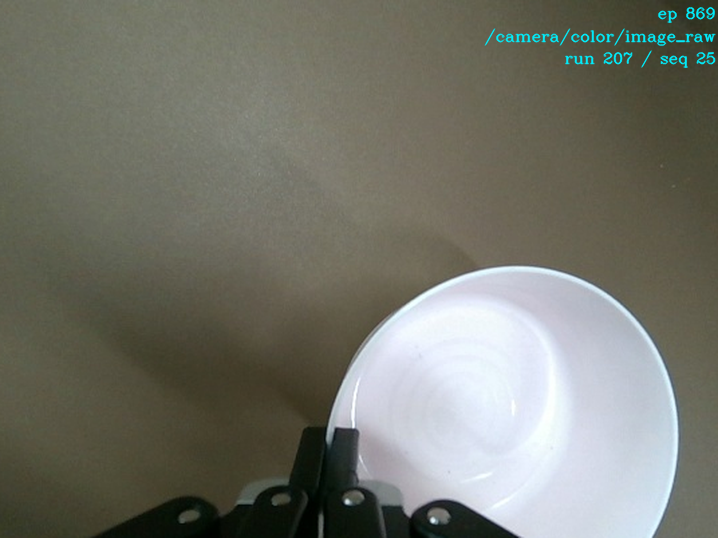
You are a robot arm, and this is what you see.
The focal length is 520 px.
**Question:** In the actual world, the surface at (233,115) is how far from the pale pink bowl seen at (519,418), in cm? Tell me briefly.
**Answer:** About 18.4 cm.

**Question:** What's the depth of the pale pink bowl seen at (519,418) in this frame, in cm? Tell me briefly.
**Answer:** About 20.6 cm from the camera.

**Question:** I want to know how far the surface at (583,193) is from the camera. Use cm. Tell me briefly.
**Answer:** The camera is 28.2 cm from the surface at (583,193).

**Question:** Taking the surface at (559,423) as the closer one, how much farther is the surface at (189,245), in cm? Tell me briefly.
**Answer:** Just about 4.3 cm.

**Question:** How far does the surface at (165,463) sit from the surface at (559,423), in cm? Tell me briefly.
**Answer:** Straight line: 17.9 cm.

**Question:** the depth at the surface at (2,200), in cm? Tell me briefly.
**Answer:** 22.7 cm or so.

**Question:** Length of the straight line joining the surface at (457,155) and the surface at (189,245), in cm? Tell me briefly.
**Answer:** Around 14.1 cm, point to point.

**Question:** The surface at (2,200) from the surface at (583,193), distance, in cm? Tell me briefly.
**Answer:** Around 28.6 cm, point to point.

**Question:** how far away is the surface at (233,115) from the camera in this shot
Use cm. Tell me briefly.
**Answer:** It's about 24.4 cm away.

